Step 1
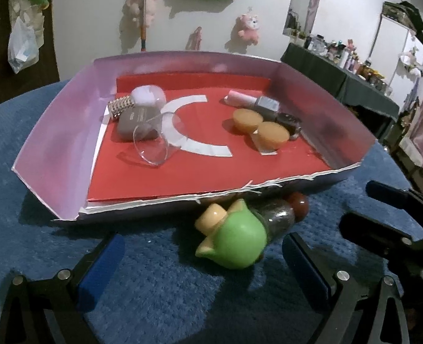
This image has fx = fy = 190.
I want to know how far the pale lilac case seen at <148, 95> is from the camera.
about 8.4 in
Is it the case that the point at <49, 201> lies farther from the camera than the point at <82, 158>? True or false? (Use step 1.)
false
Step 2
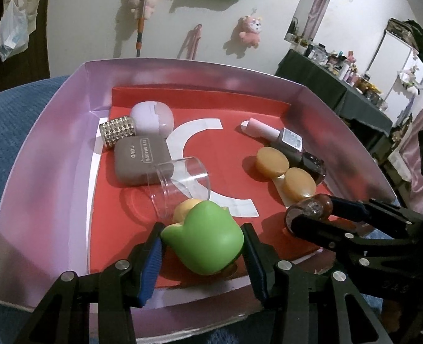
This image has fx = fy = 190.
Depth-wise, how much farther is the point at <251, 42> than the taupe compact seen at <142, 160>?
about 38.7 in
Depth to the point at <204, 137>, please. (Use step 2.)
about 8.4 in
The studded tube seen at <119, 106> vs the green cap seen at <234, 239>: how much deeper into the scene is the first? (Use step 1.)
about 3.8 in
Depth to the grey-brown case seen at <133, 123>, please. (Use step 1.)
about 7.3 in
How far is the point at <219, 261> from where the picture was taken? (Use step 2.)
about 3.6 in
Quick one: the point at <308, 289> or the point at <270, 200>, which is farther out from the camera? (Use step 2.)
the point at <270, 200>
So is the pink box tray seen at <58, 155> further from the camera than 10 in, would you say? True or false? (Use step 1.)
false
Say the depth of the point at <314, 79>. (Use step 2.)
about 43.8 in
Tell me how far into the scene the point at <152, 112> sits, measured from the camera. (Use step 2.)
about 7.0 in
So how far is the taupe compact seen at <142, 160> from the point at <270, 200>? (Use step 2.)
about 4.8 in
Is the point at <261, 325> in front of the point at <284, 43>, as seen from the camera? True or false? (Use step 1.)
true
